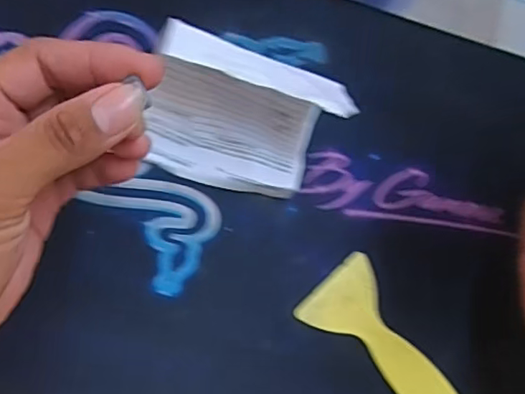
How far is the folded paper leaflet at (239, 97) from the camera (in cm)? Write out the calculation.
Endpoints: (160, 35), (356, 113)
True size ≈ 11.8 cm
Size in the image = √((356 - 160)² + (113 - 35)²) = 211 px
Focal length ≈ 560 px
Distance = focal length · true size / size in the image = 560 · 11.8 / 211 = 31.3 cm
